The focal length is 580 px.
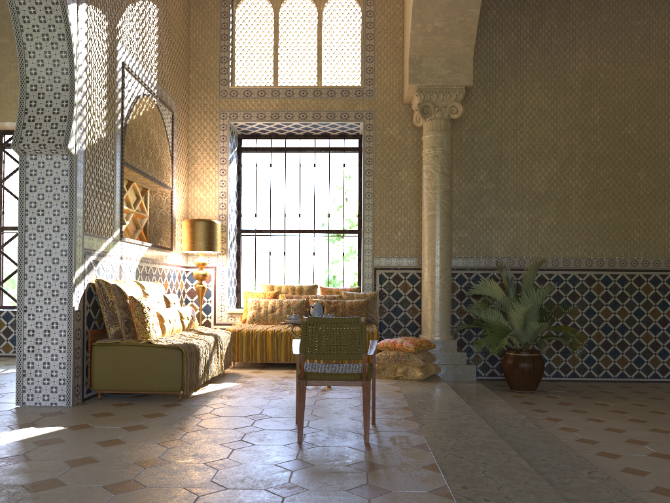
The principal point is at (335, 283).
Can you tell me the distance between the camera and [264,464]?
4.84m

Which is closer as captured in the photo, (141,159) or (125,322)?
(125,322)

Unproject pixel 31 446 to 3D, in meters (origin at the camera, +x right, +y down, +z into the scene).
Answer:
(-2.80, 1.50, 5.35)

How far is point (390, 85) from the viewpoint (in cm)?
1207

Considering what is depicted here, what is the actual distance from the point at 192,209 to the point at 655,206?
9.55 metres

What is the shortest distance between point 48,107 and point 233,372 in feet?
16.9

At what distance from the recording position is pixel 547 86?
1196 centimetres

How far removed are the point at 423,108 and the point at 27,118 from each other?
6853 mm

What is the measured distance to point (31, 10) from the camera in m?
6.94

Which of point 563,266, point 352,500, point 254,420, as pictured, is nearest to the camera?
point 352,500

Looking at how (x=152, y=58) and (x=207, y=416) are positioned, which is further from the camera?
(x=152, y=58)

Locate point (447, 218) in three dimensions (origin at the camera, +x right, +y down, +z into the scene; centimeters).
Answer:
(215, -125, 1112)

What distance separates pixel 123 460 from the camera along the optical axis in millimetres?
4947

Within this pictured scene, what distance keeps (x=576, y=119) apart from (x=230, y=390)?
8.89 meters

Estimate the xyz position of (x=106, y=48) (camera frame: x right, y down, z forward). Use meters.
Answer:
(-3.20, -3.30, 8.13)

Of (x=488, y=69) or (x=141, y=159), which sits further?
(x=488, y=69)

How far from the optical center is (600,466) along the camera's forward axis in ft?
20.0

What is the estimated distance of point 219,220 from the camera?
12128 millimetres

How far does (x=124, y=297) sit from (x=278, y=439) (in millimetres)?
3333

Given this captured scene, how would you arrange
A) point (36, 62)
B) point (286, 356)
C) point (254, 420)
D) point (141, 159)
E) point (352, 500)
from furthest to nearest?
point (286, 356) > point (141, 159) > point (36, 62) > point (254, 420) > point (352, 500)

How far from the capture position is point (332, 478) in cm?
450

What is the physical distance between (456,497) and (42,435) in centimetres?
411

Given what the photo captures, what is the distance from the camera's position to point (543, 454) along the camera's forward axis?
19.3 feet
